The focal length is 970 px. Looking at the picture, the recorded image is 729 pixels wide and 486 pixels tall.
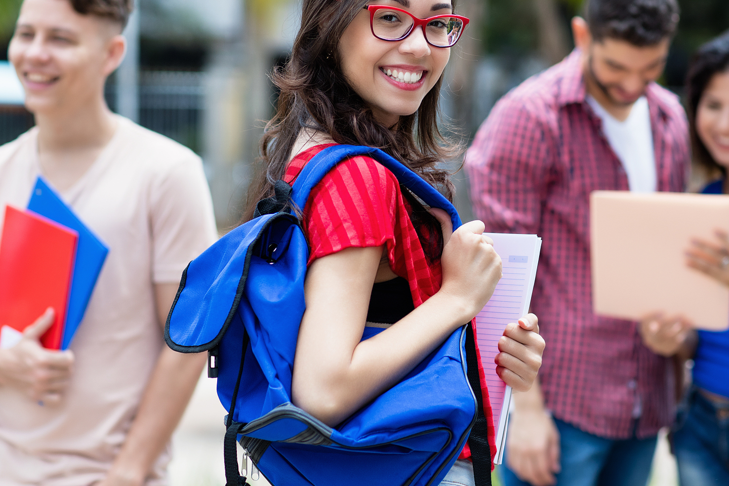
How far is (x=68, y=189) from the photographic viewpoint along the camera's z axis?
238 cm

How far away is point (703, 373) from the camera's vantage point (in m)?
2.68

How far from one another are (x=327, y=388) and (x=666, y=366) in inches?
69.3

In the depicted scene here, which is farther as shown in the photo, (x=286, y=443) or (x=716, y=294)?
(x=716, y=294)

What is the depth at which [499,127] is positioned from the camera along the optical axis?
2.75 meters

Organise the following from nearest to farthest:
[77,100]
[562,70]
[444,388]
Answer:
[444,388] → [77,100] → [562,70]

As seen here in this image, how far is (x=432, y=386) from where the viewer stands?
4.64 ft

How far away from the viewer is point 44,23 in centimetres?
236

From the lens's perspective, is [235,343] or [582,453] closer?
[235,343]

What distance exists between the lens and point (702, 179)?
297cm

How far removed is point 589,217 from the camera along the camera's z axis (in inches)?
108

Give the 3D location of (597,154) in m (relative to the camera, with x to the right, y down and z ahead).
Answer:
(0.67, -0.25, 2.76)

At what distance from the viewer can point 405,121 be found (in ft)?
5.75

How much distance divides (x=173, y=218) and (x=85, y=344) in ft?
1.18

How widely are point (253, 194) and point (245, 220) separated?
0.09m

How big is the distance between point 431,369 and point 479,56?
17.8m

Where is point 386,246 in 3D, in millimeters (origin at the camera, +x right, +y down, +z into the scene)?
(33, 5, 1490)

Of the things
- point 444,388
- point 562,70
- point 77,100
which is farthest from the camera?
point 562,70

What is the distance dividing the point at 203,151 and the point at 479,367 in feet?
50.5

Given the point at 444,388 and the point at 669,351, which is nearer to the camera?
the point at 444,388

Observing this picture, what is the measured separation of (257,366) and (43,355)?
0.94 m

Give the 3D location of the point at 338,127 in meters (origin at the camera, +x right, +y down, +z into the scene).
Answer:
(-0.04, -0.19, 1.59)

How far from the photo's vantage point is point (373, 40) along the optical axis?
1563mm
